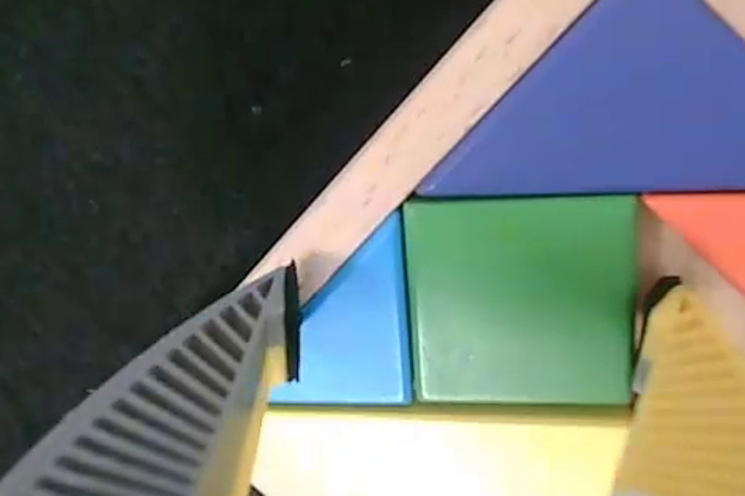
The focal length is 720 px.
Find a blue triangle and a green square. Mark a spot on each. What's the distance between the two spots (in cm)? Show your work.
Blue triangle: at (651, 101), depth ≈ 10.8 cm
Green square: at (524, 284), depth ≈ 11.9 cm
Difference in the image plane ≈ 3.3 cm
Depth difference = 11.9 − 10.8 = 1.1 cm
Straight-line distance = √(difference in the image plane² + depth difference²) = √(3.3² + 1.1²) = 3.5 cm
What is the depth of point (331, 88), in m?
0.118
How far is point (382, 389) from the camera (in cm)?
12.8
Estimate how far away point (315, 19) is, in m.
0.115
